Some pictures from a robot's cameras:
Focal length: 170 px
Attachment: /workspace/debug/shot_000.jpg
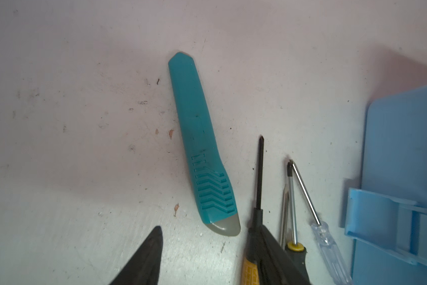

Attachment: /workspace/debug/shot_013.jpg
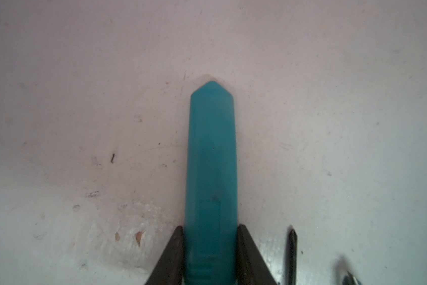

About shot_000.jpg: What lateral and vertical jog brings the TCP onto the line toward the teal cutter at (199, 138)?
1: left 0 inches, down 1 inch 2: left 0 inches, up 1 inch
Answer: 2
